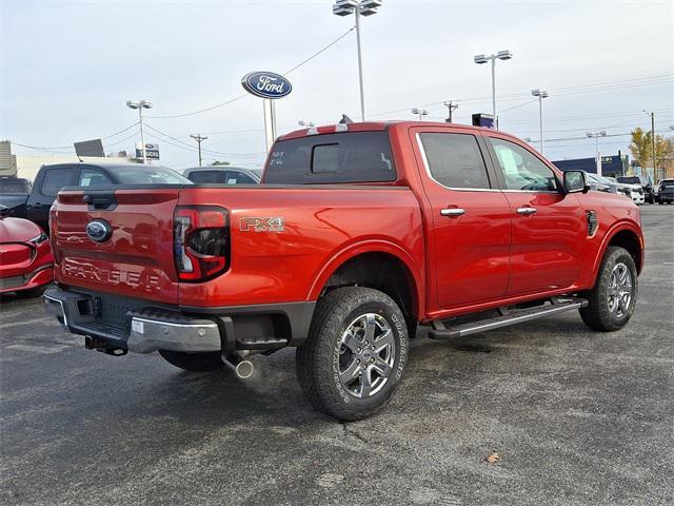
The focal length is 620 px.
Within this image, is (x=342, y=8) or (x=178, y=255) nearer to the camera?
(x=178, y=255)

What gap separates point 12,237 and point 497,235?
6223 mm

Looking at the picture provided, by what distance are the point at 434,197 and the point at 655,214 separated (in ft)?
74.9

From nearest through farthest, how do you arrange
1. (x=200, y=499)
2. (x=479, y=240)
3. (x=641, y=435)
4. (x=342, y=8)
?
(x=200, y=499)
(x=641, y=435)
(x=479, y=240)
(x=342, y=8)

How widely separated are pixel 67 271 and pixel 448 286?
2631 mm

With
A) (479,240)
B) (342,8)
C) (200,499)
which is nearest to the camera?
(200,499)

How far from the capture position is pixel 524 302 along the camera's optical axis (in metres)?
5.26

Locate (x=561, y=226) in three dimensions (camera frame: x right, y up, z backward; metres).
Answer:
(1.95, 0.23, -5.35)

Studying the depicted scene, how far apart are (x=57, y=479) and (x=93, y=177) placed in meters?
7.39

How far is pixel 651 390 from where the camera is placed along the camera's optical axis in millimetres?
4262

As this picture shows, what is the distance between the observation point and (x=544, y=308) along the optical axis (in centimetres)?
533

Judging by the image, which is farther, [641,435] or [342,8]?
[342,8]

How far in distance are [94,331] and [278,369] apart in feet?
5.52

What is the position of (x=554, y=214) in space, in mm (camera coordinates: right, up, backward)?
(1863, 329, -5285)

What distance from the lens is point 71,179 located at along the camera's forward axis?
32.7 ft

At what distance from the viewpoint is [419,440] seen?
11.7 feet

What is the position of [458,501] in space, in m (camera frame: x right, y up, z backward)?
(0.56, -1.15, -2.87)

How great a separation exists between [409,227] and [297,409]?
1.42 meters

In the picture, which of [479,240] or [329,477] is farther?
[479,240]

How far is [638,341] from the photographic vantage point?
562 cm

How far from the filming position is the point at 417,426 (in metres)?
3.77

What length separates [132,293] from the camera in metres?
3.62

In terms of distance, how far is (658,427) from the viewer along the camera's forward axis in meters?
3.63
